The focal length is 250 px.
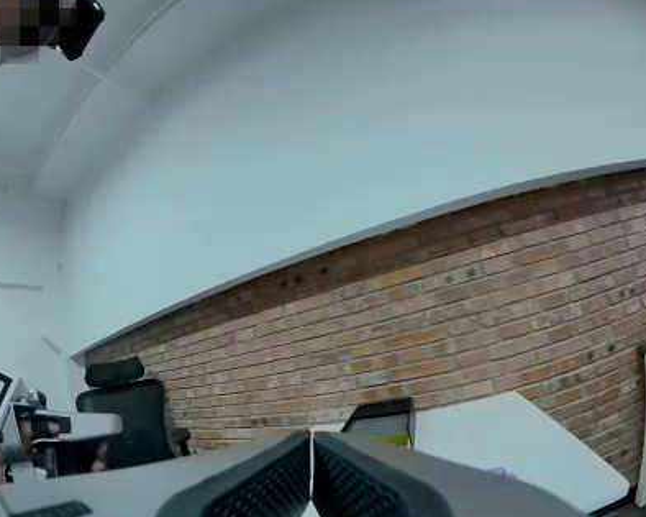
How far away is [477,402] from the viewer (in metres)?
0.670

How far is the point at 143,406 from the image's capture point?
104.2 cm

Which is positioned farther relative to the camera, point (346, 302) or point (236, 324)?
point (236, 324)

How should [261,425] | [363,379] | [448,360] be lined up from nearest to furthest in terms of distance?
[448,360]
[363,379]
[261,425]

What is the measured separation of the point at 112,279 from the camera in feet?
4.382

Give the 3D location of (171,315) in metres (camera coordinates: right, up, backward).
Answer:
(-0.869, -0.302, -1.256)

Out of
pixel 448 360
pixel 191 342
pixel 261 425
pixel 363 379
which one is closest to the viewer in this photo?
pixel 448 360

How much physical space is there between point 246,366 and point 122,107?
244.6 cm

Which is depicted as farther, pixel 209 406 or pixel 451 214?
pixel 209 406

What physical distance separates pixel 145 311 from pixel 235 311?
56.1 centimetres

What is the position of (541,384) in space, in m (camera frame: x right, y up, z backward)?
(0.775, -0.402, -0.626)

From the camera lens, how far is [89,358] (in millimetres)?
1597

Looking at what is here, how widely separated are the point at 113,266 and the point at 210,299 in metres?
0.839

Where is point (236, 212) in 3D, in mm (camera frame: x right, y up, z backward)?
(-364, 202, -1037)

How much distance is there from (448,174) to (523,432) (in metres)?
0.780

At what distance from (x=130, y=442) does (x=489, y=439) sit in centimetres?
162.2

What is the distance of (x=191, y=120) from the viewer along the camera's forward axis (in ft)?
4.283

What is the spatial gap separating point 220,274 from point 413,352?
82.8 centimetres

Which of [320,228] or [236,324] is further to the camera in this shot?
[236,324]

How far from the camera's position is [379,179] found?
2.799ft

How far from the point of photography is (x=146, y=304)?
45.55 inches

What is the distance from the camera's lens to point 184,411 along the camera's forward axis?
3.626 feet

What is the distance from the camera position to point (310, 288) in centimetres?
100.0
